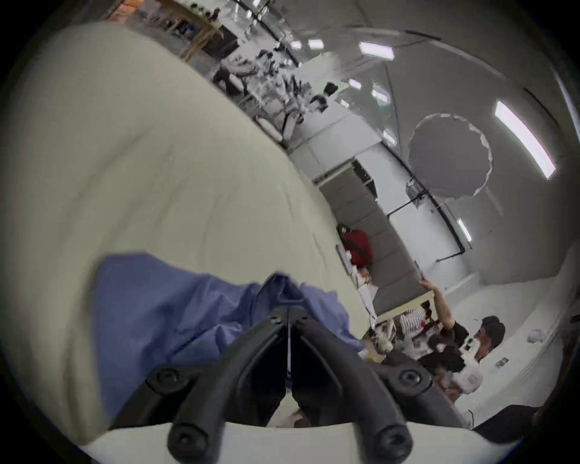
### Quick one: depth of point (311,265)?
approximately 435 millimetres

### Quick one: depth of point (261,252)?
approximately 277 millimetres

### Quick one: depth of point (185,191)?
approximately 195 millimetres

